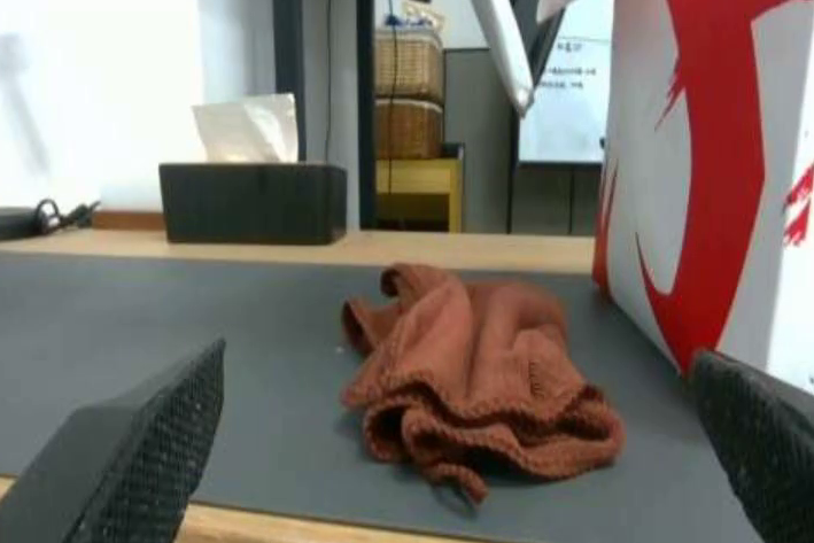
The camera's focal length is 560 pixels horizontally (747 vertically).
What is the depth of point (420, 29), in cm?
227.4
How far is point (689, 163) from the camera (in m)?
0.276
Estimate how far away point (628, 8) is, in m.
0.350
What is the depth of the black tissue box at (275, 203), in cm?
73.1
